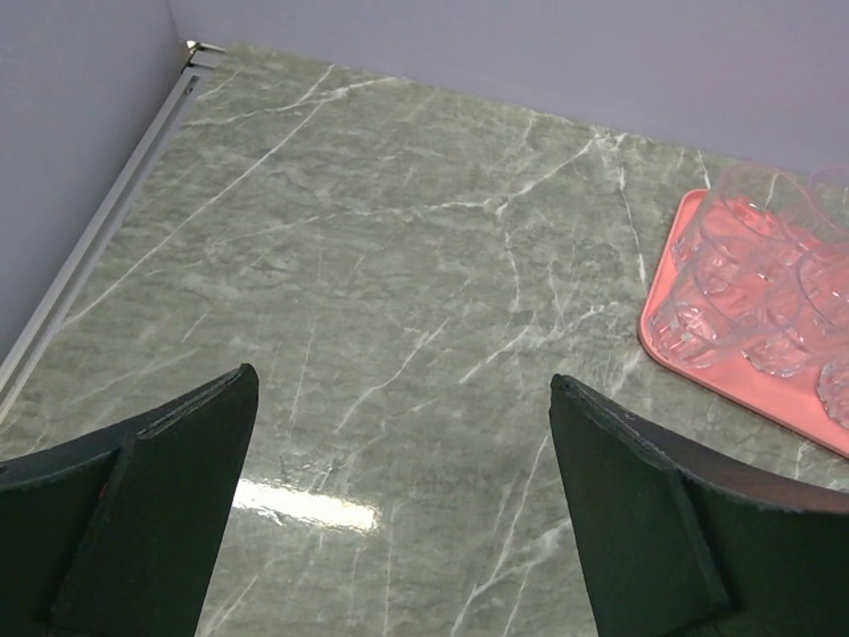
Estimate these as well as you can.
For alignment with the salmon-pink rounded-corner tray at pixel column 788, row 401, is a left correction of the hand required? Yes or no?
no
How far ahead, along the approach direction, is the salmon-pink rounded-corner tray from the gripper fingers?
I'd say 148 millimetres.
